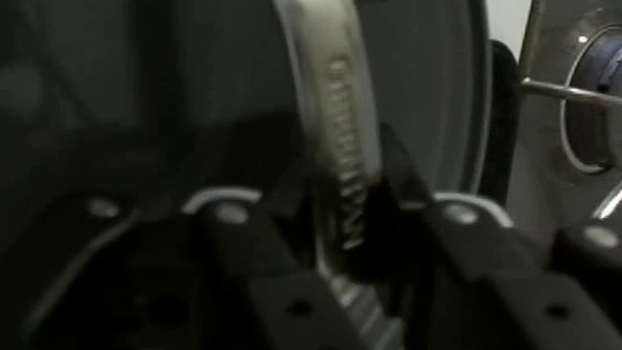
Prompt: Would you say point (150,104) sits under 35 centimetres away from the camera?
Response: Yes.

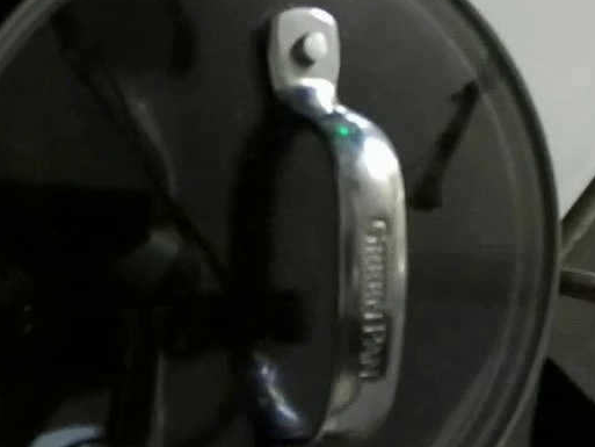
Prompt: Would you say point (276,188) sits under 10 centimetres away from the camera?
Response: No.

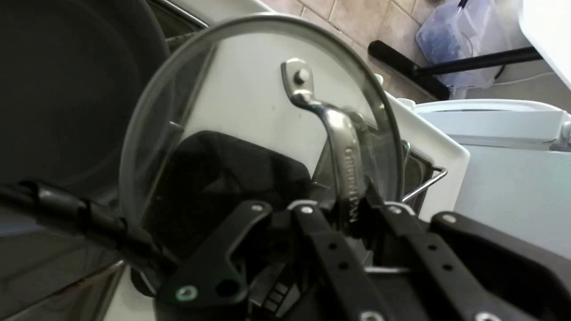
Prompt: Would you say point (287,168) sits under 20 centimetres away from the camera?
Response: No.

